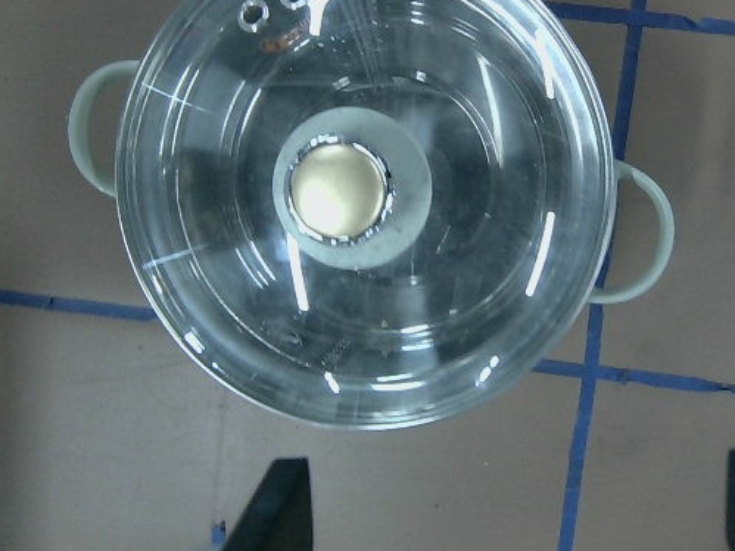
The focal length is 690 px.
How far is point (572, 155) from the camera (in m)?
0.341
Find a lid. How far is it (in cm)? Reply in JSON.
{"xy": [367, 190], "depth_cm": 27.3}
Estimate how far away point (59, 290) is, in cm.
48.6
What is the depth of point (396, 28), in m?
0.377
